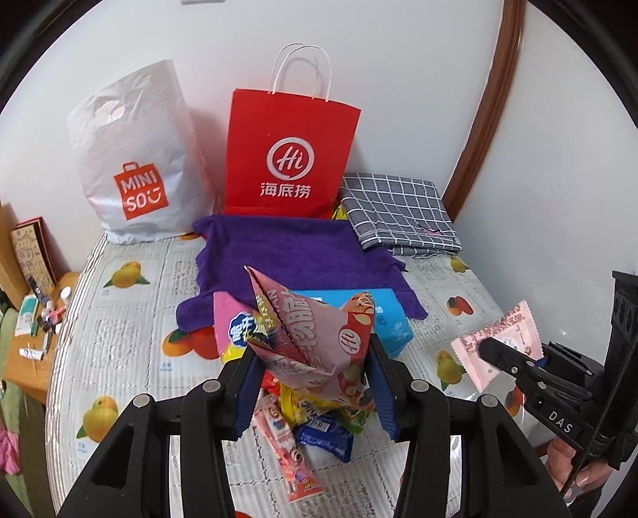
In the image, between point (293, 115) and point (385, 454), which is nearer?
point (385, 454)

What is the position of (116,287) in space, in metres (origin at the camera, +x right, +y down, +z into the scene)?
(-0.314, 0.018, 0.296)

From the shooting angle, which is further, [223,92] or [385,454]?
[223,92]

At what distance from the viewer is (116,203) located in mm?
309

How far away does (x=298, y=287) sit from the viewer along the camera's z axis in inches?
15.30

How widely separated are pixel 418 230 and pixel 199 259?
1.561 ft

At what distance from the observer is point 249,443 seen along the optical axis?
210 millimetres

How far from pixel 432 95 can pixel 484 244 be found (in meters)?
0.477

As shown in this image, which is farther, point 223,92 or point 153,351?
point 223,92

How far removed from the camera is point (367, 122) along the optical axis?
49.0 cm

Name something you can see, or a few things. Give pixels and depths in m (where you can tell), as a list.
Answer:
- folded grey checked cloth [398, 211]: 0.568 m
- purple towel [295, 255]: 0.444 m
- crumpled pink-and-red snack bag [315, 318]: 0.104 m
- white plastic bag [135, 159]: 0.269 m
- wooden side table [26, 374]

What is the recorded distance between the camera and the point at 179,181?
33.3cm

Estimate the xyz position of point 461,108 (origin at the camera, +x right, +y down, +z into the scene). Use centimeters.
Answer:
(43.0, -49.1, 49.0)

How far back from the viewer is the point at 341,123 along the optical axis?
371 mm

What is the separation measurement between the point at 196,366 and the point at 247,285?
0.150 m

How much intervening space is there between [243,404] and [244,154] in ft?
1.311

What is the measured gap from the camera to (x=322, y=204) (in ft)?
1.601

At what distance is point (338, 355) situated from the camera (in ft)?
0.310
